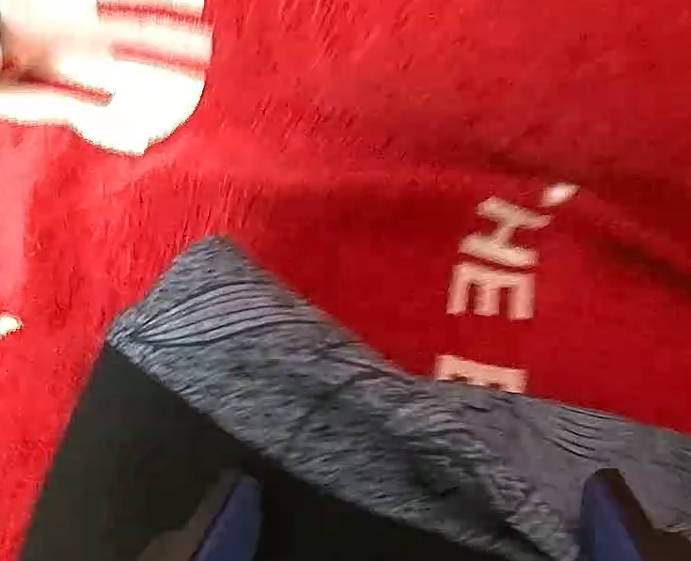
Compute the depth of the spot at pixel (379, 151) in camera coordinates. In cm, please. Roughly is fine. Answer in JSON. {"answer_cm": 22}
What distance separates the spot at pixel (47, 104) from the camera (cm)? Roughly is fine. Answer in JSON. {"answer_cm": 25}
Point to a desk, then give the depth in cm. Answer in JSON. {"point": null, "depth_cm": null}
